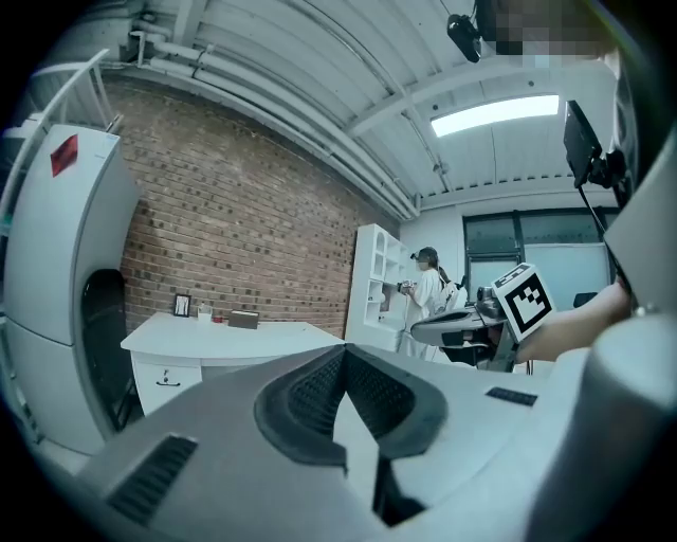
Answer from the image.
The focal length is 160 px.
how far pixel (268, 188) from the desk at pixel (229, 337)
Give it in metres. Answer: Approximately 1.17 m
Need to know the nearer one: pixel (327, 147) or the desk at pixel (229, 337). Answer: The desk at pixel (229, 337)
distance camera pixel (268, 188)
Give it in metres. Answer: Approximately 1.22 m
